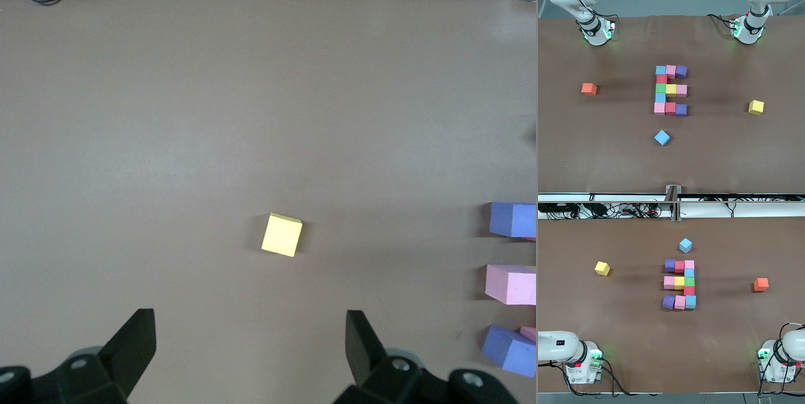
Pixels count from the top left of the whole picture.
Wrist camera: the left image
[request] Looking at the picture, what's the actual width of the yellow cube located at (281, 234)?
[reply] approximately 60 millimetres
[request] how far away is the yellow cube located at (281, 234) from the camera in this shot
[reply] approximately 583 millimetres
